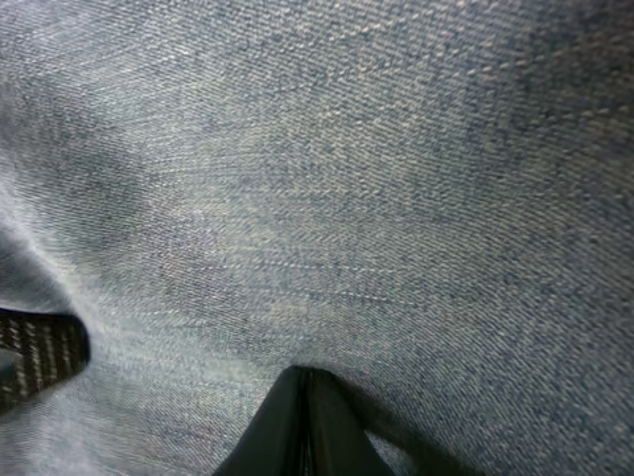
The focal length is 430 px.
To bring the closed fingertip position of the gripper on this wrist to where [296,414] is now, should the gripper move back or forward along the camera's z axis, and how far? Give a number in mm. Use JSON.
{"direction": "back", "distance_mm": 23}

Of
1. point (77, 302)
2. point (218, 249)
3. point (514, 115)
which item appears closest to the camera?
point (514, 115)

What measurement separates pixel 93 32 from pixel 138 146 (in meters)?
0.023

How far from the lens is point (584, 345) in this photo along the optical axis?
66 millimetres

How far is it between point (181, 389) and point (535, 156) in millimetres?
88

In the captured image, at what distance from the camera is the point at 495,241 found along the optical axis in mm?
69

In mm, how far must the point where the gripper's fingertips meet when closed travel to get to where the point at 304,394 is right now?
16

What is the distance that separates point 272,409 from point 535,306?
0.150 feet

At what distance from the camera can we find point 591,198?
62mm

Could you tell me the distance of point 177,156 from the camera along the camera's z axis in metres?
0.085

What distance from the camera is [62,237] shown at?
99mm

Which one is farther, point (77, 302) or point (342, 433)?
point (77, 302)

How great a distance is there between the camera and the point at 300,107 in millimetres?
75

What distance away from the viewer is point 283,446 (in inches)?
2.38

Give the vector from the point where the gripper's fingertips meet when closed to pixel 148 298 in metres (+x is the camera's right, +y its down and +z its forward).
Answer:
(-0.037, -0.020, 0.005)

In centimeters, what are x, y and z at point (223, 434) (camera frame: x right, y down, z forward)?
(-2.2, 4.6, 9.9)

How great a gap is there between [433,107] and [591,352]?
0.145ft

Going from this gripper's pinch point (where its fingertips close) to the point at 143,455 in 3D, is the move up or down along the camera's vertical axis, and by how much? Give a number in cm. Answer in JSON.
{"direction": "down", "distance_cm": 2.2}

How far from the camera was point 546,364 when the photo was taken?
6.9cm

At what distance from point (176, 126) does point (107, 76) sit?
1.8 centimetres

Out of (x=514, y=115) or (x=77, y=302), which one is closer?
(x=514, y=115)

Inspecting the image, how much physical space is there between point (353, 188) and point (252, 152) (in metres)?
0.020

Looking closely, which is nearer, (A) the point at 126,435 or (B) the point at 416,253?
(B) the point at 416,253

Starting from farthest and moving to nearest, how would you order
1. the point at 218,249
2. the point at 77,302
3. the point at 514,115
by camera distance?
the point at 77,302 → the point at 218,249 → the point at 514,115

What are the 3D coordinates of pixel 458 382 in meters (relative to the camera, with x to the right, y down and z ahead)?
(0.025, 0.026, 0.076)

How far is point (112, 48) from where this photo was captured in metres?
0.083

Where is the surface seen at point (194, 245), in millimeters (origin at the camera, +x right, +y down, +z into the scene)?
(-26, 2, 90)
